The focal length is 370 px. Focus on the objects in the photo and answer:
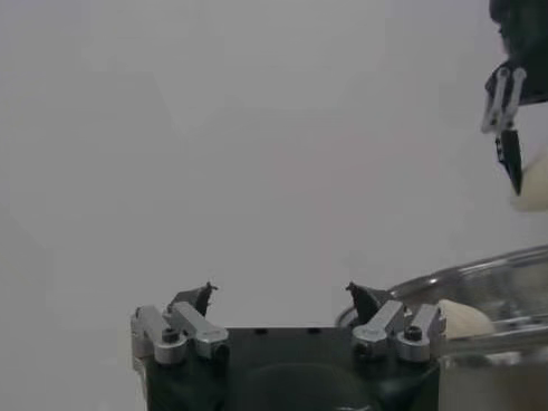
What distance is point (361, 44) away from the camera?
2.430 feet

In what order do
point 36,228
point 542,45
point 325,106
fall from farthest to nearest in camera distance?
point 325,106 → point 36,228 → point 542,45

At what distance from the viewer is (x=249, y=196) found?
64.5 centimetres

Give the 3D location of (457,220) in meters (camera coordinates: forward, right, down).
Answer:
(0.736, 0.362, 0.030)

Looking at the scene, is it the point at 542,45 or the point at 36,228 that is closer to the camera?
the point at 542,45

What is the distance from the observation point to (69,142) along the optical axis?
58.8cm

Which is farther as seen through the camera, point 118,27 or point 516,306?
point 118,27

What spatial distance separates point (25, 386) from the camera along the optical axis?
525mm

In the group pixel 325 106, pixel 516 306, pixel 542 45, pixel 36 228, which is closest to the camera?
pixel 542 45

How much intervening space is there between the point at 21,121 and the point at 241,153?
361 millimetres

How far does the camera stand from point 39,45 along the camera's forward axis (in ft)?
1.967

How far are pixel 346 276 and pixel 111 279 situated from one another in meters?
0.400

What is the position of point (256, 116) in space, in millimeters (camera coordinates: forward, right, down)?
(668, -33, -161)

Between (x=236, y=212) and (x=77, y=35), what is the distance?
40.9cm

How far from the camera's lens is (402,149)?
28.74 inches

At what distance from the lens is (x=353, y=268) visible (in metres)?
0.670

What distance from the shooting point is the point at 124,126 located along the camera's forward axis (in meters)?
0.612

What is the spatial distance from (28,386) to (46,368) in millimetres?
34

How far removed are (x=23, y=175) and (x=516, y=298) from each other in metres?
0.701

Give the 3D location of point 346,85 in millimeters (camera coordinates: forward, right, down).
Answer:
(720, 141, -233)

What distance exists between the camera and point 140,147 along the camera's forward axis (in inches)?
24.13

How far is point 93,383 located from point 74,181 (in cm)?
31.6
